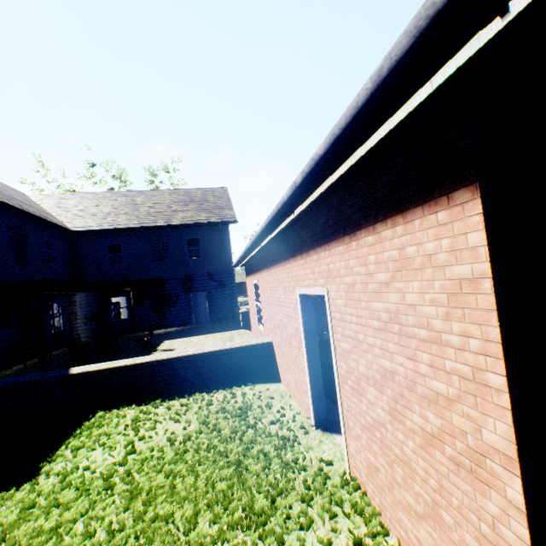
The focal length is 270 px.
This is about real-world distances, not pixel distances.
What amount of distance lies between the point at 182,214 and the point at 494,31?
67.2 feet

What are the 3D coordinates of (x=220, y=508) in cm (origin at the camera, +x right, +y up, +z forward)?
(-55, -247, 287)

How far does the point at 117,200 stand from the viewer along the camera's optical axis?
2133 centimetres

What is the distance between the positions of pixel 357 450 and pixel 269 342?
421 cm

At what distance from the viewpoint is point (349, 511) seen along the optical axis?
8.91 feet

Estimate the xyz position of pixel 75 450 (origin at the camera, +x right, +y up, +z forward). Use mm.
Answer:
(-3058, -2754, 4227)

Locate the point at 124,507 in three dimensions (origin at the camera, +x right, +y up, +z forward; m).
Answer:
(-1.62, -2.57, 2.99)

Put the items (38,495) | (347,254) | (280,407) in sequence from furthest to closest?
(280,407) > (38,495) > (347,254)

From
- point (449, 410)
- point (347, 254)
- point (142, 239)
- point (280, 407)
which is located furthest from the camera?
point (142, 239)

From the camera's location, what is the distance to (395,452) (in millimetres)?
2260

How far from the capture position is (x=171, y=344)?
41.0 feet

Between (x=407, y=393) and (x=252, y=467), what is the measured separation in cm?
238

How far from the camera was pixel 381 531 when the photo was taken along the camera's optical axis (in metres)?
2.42

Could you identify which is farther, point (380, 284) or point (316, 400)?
point (316, 400)

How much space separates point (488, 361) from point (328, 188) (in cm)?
187

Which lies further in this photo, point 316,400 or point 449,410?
point 316,400

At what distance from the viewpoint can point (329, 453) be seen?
368 cm

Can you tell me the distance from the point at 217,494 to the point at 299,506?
36.7 inches

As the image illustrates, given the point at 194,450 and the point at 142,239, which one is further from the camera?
the point at 142,239

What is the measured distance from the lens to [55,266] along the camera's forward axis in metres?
15.3

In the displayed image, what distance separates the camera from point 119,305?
859 inches

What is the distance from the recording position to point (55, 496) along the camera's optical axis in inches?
129

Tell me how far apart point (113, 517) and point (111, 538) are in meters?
0.33
